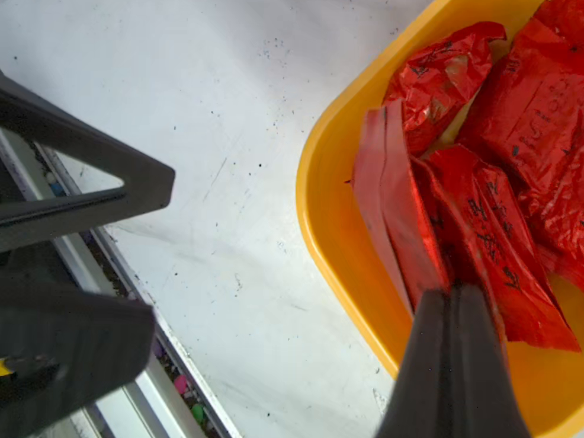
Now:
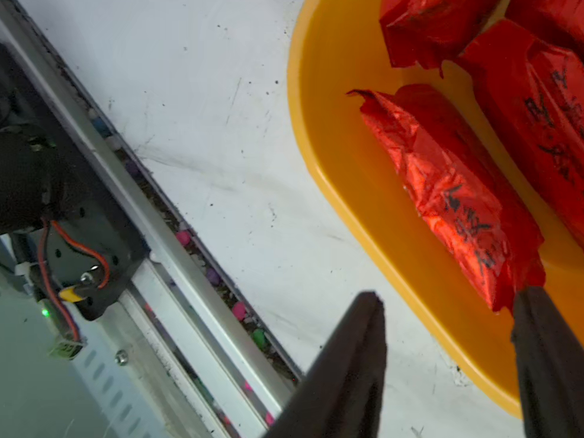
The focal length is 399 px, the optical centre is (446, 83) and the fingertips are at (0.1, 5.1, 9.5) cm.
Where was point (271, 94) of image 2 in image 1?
[253, 175]
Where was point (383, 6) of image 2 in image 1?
[376, 126]
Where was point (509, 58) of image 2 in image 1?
[460, 171]
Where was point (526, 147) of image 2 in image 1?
[467, 233]
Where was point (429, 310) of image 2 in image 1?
[391, 358]
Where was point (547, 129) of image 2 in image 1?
[482, 222]
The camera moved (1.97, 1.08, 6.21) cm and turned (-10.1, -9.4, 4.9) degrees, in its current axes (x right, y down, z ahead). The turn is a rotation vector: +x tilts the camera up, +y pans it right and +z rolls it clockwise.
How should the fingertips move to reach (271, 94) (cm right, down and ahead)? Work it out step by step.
Match in image 1: (253, 175)
Lens distortion: small
Corrected for the turn = (253, 175) rotated by (10.1, 9.4, -4.9) degrees = (337, 112)
Shift in x = 337 - 271 = 66 px
Pixels from centre = 337 - 446 = -109 px
Depth = (focal length * move right - pixels from centre * move ahead) / shift = (399 * 1.97 - (-109) * 6.21) / 66 = (786.03 - (-676.89)) / 66 = 1462.92 / 66 = 22.2 cm
Right of the camera = (x - centre x) * depth / focal length = (271 - 446) * 22.2 / 399 = -9.7 cm
Down from the camera = (y - centre y) * depth / focal length = (94 - 83) * 22.2 / 399 = 0.6 cm
Offset = (right, down, depth) - fingertips = (-9.7, 0.6, 22.2) - (0.1, 5.1, 9.5) = (-9.8, -4.5, 12.7) cm
Between the fingers? no
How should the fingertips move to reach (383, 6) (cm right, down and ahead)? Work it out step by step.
Match in image 1: (376, 126)
Lens distortion: small
Corrected for the turn = (376, 126) rotated by (10.1, 9.4, -4.9) degrees = (443, 58)
Shift in x = 443 - 383 = 60 px
Pixels from centre = 443 - 446 = -3 px
Depth = (focal length * move right - pixels from centre * move ahead) / shift = (399 * 1.97 - (-3) * 6.21) / 60 = (786.03 - (-18.63)) / 60 = 804.66 / 60 = 13.4 cm
Right of the camera ~ -2.1 cm
Down from the camera ~ -2.4 cm
Offset = (right, down, depth) - fingertips = (-2.1, -2.4, 13.4) - (0.1, 5.1, 9.5) = (-2.2, -7.5, 3.9) cm
Between the fingers? no
